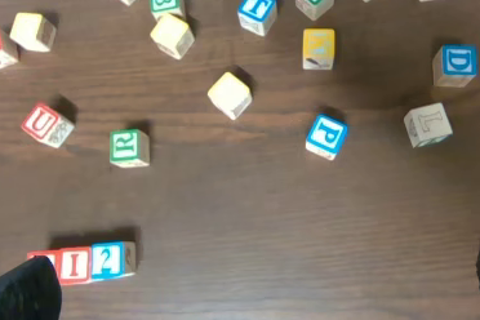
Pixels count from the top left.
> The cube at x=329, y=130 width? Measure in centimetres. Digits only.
3.1
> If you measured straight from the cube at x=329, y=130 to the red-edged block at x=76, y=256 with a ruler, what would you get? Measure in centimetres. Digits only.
25.4
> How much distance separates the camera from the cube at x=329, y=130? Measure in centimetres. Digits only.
38.4
